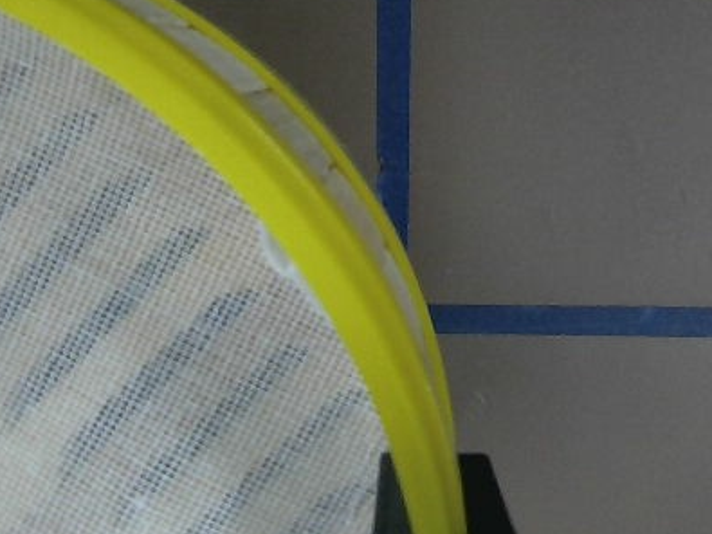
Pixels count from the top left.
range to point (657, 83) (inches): 9.5
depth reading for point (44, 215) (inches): 5.9
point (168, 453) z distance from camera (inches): 6.3
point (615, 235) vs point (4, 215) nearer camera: point (4, 215)
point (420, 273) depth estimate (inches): 10.4
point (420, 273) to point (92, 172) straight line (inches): 5.4
